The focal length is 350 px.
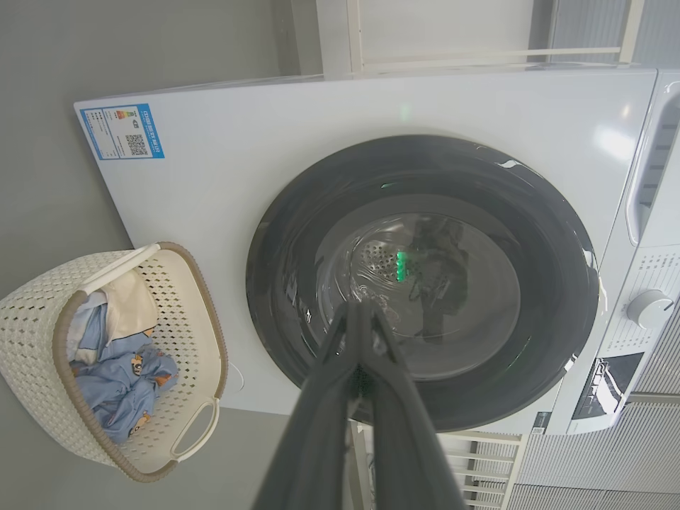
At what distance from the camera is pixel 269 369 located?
633 millimetres

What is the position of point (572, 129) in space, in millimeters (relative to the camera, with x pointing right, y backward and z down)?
(245, -343, -133)

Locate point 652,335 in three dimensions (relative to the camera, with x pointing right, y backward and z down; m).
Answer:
(0.432, -0.442, 0.113)

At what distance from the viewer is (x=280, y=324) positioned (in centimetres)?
52.0

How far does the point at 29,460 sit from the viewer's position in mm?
420

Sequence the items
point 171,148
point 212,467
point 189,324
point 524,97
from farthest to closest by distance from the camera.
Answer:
point 212,467 > point 189,324 > point 171,148 > point 524,97

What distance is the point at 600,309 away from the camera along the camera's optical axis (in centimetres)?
43.9

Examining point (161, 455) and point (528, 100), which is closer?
point (528, 100)

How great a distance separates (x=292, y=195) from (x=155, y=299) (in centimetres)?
29.4

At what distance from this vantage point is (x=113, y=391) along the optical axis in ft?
1.524

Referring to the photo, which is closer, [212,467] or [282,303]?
[282,303]

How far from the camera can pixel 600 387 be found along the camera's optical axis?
0.502m

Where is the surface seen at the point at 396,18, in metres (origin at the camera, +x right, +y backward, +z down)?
(0.150, -0.901, -0.638)

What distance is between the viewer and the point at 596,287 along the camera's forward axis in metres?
0.393

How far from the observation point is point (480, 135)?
367mm

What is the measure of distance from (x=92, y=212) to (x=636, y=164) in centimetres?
69.1

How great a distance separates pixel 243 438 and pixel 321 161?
0.837m

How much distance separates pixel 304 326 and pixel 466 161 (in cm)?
31.9

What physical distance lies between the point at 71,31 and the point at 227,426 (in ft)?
2.715

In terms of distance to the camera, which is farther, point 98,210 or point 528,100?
point 98,210

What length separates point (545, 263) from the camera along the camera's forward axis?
0.403 m

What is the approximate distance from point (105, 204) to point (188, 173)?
0.522 feet

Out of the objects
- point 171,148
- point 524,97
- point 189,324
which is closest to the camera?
point 524,97
